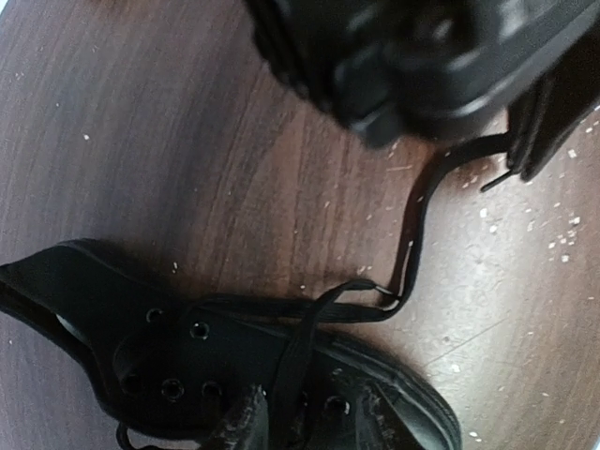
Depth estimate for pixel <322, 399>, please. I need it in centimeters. 11.0cm
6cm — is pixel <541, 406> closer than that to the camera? No
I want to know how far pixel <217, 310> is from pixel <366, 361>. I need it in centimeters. 6.6cm
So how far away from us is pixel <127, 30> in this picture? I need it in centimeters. 16.8cm
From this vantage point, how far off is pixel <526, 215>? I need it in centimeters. 14.1cm
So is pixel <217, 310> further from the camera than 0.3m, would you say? No
